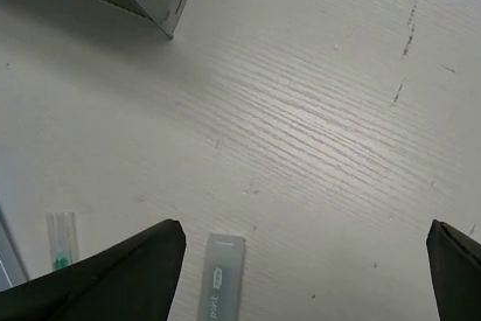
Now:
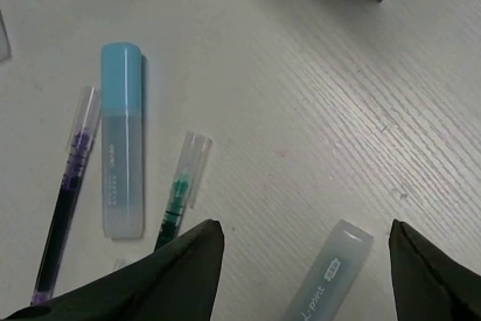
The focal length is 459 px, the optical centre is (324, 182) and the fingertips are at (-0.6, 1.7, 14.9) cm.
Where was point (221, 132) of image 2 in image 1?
[79, 202]
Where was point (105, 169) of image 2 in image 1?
out of view
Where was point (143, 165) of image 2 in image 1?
[18, 260]
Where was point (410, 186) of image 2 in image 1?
[257, 182]
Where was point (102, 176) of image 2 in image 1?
out of view
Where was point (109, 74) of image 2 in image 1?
out of view
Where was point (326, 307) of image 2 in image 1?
[225, 312]
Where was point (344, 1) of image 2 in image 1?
[141, 49]
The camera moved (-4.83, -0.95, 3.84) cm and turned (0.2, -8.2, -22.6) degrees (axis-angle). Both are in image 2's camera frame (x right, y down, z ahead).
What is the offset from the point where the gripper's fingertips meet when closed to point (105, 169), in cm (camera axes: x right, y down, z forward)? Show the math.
In image 1: out of view, so can't triangulate
Depth ≈ 27.3 cm
Right of the camera ≈ -13.2 cm
Down from the camera ≈ -0.7 cm
From the fingertips = (right, down, depth) - fingertips = (-13.2, -0.7, 27.3) - (-0.6, 1.7, 14.9) = (-12.6, -2.4, 12.4) cm
Would closing now pinch that exact spot? no
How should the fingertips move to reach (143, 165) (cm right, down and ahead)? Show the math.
In image 1: (18, 260)
Lens distortion: too large to triangulate
Depth ≈ 28.4 cm
Right of the camera = (x - centre x) × depth / focal length = (143 - 324) × 28.4 / 459 = -11.2 cm
Down from the camera = (y - centre y) × depth / focal length = (165 - 182) × 28.4 / 459 = -1.1 cm
From the fingertips = (right, down, depth) - fingertips = (-11.2, -1.1, 28.4) - (-0.6, 1.7, 14.9) = (-10.6, -2.8, 13.5) cm
Would closing now pinch that exact spot? no
